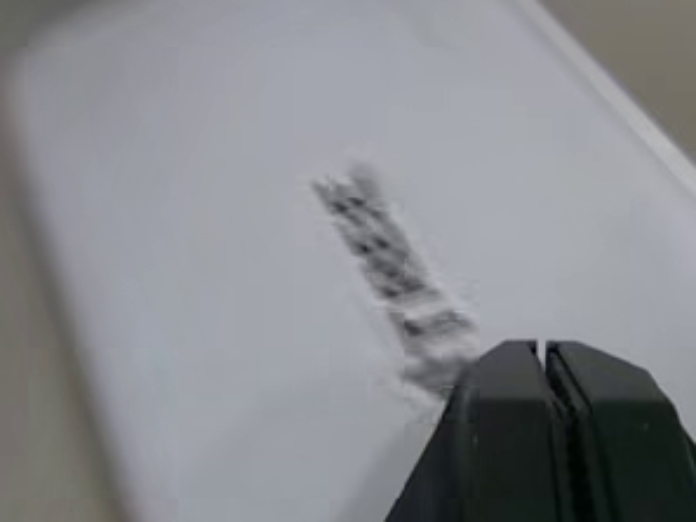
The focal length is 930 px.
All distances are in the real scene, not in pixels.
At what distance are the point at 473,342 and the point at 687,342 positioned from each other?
0.025 metres

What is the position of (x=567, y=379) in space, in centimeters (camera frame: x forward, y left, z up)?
(8.0, -1.9, -1.1)

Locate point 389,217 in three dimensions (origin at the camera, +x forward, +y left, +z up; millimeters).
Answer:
(126, -6, 6)

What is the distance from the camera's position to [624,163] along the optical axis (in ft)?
0.404

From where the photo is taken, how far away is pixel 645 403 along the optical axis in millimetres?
74

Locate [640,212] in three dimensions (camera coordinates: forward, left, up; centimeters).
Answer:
(11.8, -3.8, 0.6)

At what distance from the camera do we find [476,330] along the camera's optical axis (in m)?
0.112

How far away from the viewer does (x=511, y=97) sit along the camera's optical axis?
135 millimetres

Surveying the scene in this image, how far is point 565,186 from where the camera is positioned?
12.2 cm

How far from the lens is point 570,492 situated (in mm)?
68

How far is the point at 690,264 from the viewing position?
11.2cm

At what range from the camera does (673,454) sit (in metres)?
0.068

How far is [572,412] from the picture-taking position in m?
0.075
